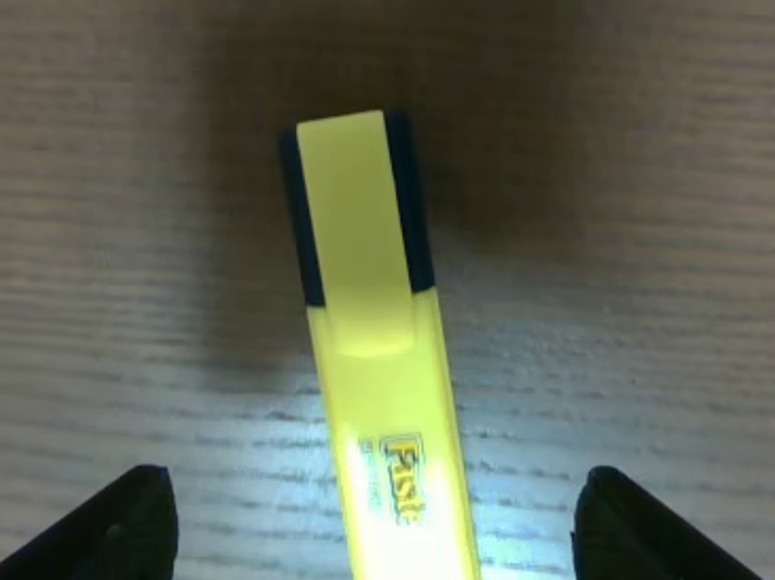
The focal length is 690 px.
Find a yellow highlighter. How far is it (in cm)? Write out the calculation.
Pixel: (352, 178)
Edge pixels: (322, 392), (448, 372)
Apparent size = √((448 − 322)² + (392 − 372)²) = 128 px
Real size ≈ 2.3 cm
Distance from the camera = focal length × real size / apparent size = 690 × 2.3 / 128 = 12.4 cm
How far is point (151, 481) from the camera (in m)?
0.090
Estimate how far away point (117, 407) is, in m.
0.143
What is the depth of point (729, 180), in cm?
13.0
